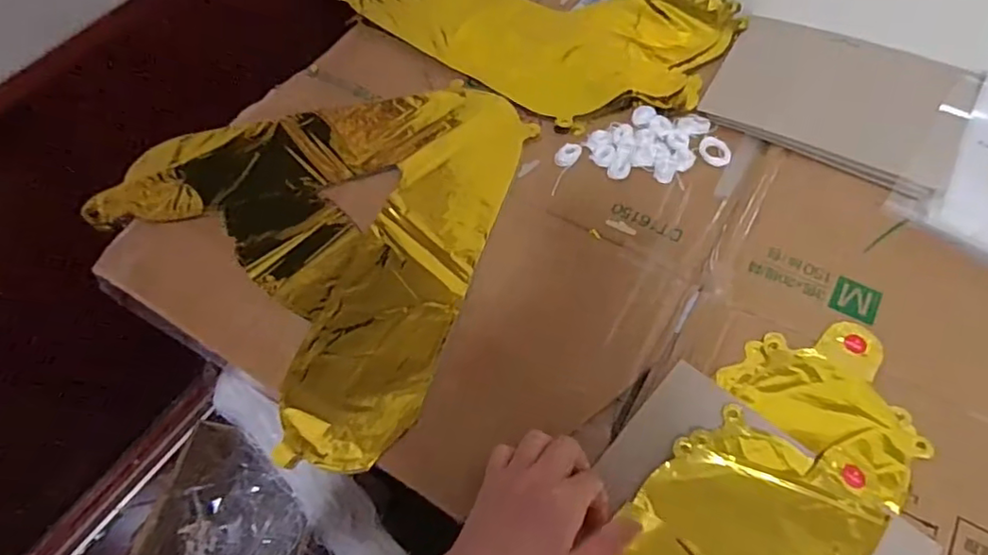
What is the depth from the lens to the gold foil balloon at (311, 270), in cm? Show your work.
Edge pixels: (83, 215), (537, 130)
Actual size parallel to the image plane ≈ 41.2 cm
Size in pixels = √((537 − 83)² + (215 − 130)²) = 462 px
Focal length ≈ 590 px
Depth = focal length × actual size / size in pixels = 590 × 41.2 / 462 = 52.6 cm
